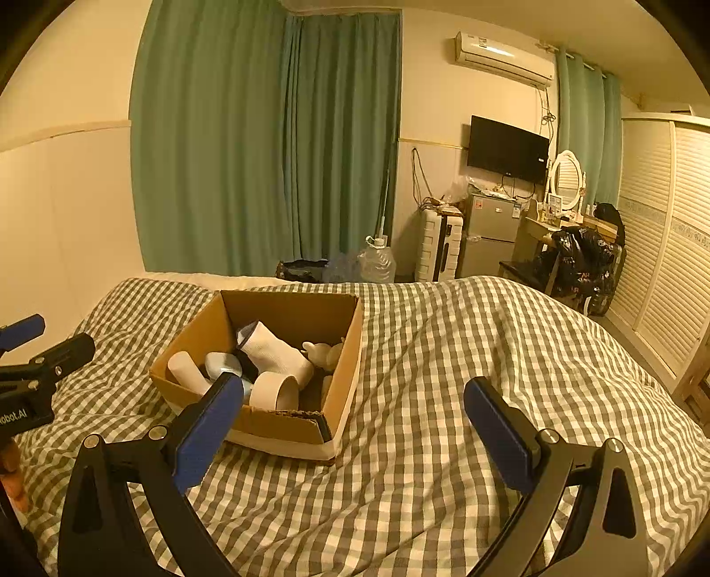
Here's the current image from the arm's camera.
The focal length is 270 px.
How far does the camera sit from the tape roll at 273,391? (Unit: inches) No need to be exact. Number only.
Answer:
10
Figure out whether the point at 453,400 or the point at 309,502 is nearer the camera.
Answer:
point at 309,502
Camera-to-point at 410,489 range? (Unit: inches) No need to be exact. Number only.
Answer:
8
The point at 393,450 — depth? (Unit: inches) No need to be exact. Number only.
Answer:
10
